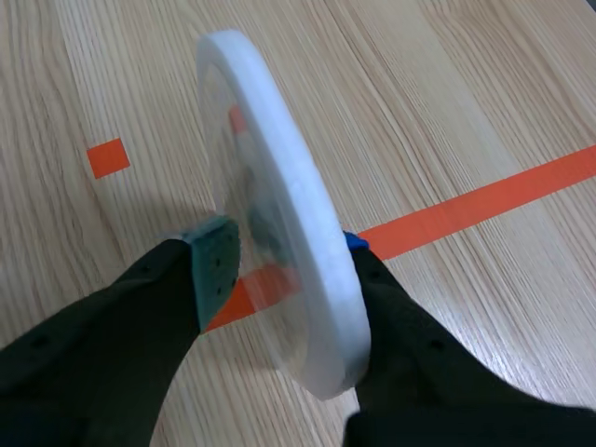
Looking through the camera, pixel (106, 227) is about 19.4 centimeters away.
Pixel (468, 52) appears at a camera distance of 26.7 centimeters.
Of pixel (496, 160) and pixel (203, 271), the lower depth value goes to pixel (203, 271).
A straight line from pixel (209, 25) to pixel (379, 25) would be 12.2 centimeters long.
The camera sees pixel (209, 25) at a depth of 24.8 centimeters.
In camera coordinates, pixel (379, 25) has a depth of 26.6 centimeters.
